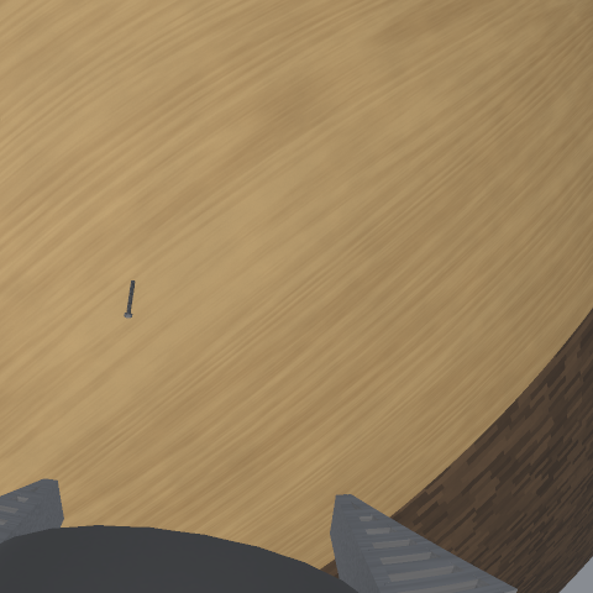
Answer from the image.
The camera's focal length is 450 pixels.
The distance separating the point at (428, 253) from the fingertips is 29.0 cm.
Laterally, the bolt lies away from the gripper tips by 5.5 cm to the left.
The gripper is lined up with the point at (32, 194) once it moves 11.0 cm to the left and 9.7 cm up.
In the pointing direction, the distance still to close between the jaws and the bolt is 16.9 cm.
